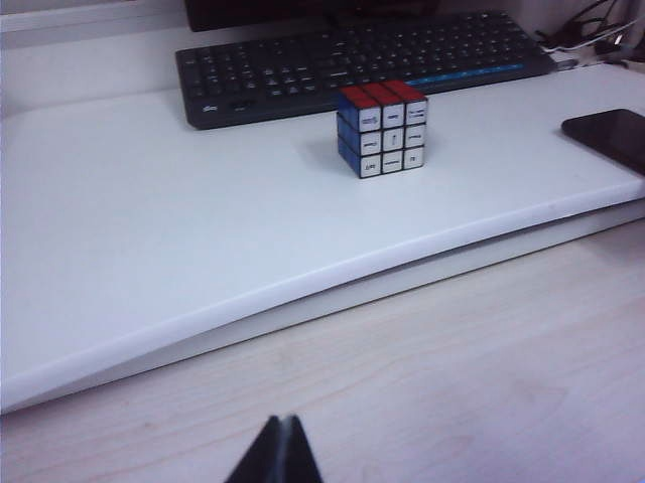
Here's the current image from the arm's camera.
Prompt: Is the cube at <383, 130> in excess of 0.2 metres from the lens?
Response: Yes.

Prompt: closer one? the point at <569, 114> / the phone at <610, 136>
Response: phone at <610, 136>

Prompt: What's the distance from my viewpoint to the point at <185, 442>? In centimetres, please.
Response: 24.7

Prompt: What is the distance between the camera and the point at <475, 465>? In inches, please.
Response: 8.9

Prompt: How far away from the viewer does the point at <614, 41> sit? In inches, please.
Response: 24.7

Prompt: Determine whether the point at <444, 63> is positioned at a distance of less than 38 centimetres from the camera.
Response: No.

